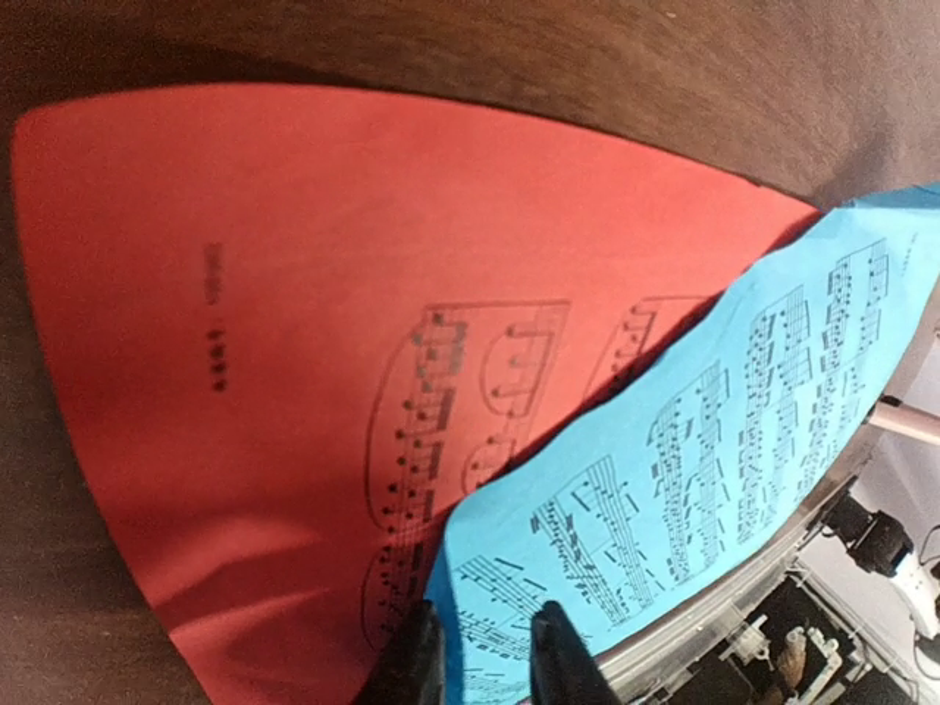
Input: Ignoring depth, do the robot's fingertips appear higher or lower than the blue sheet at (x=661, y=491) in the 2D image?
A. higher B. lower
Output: B
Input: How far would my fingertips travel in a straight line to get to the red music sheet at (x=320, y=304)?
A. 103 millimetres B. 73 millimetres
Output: B
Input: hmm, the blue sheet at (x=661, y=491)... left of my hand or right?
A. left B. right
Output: B
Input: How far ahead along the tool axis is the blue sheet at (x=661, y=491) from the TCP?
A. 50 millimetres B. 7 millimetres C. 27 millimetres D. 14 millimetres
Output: A
